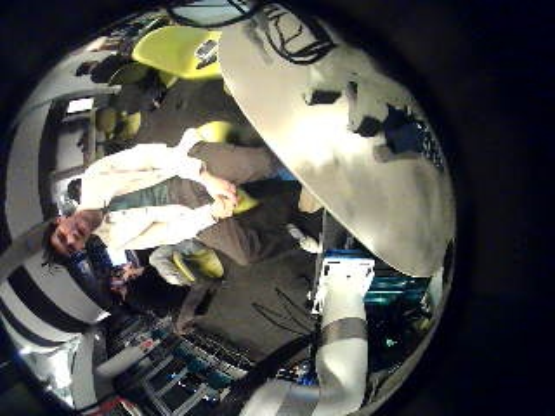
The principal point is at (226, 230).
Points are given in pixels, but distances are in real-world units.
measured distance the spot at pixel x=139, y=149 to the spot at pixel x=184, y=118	1104 mm
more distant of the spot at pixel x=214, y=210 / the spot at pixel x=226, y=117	the spot at pixel x=226, y=117
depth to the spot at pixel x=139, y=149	449 mm
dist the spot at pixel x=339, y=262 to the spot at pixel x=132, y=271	1428 mm
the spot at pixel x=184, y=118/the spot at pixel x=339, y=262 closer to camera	the spot at pixel x=339, y=262
